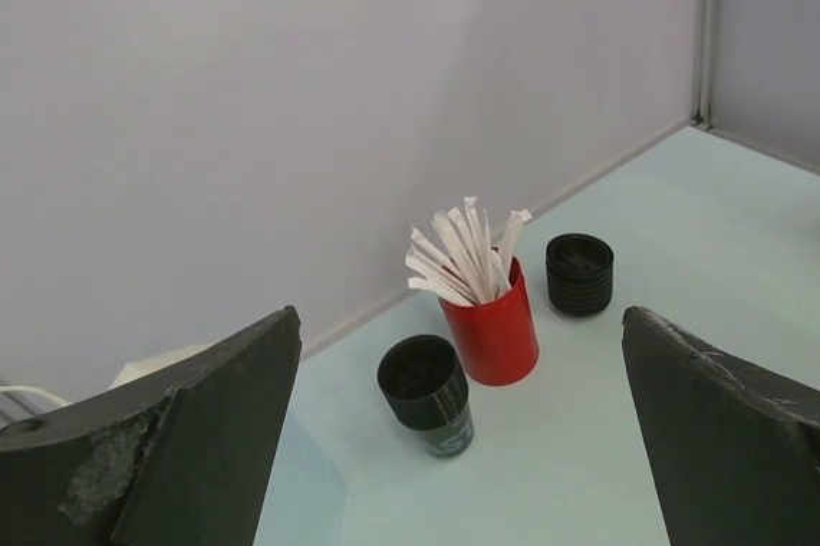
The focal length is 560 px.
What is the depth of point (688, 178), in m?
0.953
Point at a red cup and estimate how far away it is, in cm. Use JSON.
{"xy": [493, 332], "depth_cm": 66.0}
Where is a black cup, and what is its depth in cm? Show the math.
Position in the image: (422, 382)
Opposite edges: (403, 340), (459, 452)
Size in the image = √((459 - 403)² + (452 - 340)²) = 125 px
True size ≈ 14.7 cm
Depth = focal length × true size / size in the image = 560 × 14.7 / 125 = 65.9 cm
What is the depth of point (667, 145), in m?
1.034
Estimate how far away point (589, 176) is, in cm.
103.3
